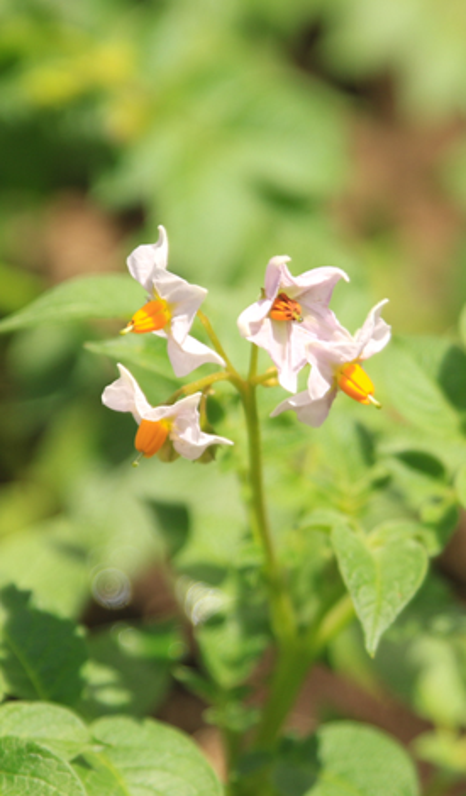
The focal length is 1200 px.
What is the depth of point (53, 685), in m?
0.275
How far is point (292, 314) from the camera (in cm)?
23.8
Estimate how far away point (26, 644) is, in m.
0.274
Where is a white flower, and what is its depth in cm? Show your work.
Pixel: (168, 307)
Endpoints: (143, 246), (194, 368)
Size in the image = √((194 − 143)² + (368 − 246)²) = 132 px
Actual size ≈ 2.6 cm
Depth = focal length × actual size ÷ size in the image = 1200 × 2.6 ÷ 132 = 23.6 cm
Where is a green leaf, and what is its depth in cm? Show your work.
Pixel: (380, 573)
Endpoints: (373, 654), (382, 525)
Size in the image = √((382 − 373)² + (654 − 525)²) = 129 px
Actual size ≈ 2.7 cm
Depth = focal length × actual size ÷ size in the image = 1200 × 2.7 ÷ 129 = 25.1 cm
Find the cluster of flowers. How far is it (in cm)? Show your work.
Pixel: (265, 326)
Endpoints: (119, 366), (387, 329)
Size in the image = √((387 − 119)² + (366 − 329)²) = 271 px
Actual size ≈ 5.4 cm
Depth = focal length × actual size ÷ size in the image = 1200 × 5.4 ÷ 271 = 23.9 cm
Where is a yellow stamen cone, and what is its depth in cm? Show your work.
Pixel: (149, 317)
Endpoints: (122, 332), (166, 307)
Size in the image = √((166 − 122)² + (332 − 307)²) = 51 px
Actual size ≈ 1.0 cm
Depth = focal length × actual size ÷ size in the image = 1200 × 1.0 ÷ 51 = 23.5 cm
